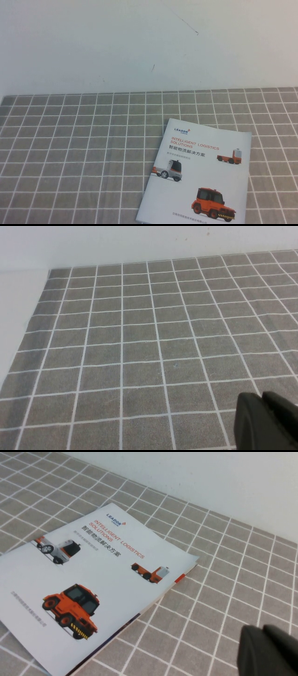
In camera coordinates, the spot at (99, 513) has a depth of 53.3 cm.
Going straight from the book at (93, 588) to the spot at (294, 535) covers 42.9 cm.
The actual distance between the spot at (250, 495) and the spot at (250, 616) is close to 25.4 cm.
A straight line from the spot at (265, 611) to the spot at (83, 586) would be 28.8 cm long.
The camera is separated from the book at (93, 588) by 41.6 cm.
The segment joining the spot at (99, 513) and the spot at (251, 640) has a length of 46.9 cm.
